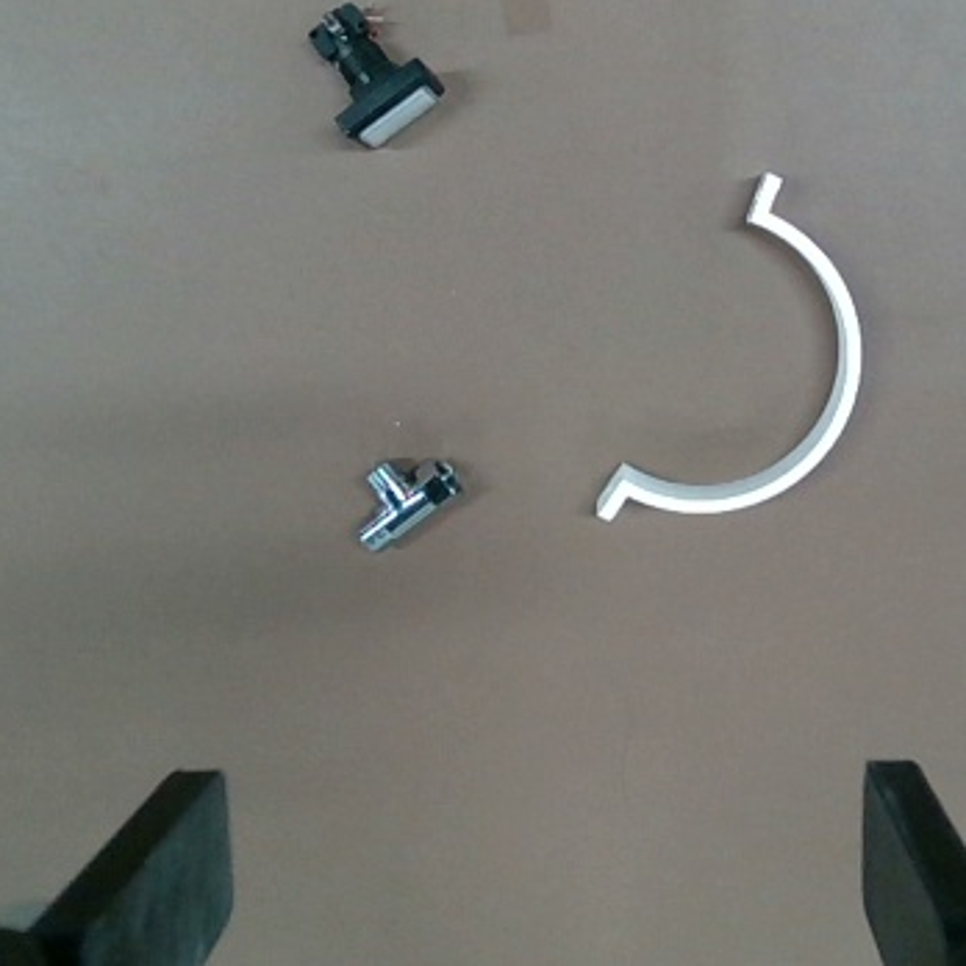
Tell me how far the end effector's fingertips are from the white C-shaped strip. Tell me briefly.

Around 39.5 cm to the white C-shaped strip.

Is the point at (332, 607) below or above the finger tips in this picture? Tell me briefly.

The point at (332, 607) appears above the finger tips in the picture.

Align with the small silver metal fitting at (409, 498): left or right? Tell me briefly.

Left, judging by the image.

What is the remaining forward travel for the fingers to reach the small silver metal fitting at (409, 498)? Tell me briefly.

Close to 39.0 cm.

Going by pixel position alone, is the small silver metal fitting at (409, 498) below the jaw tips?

No.

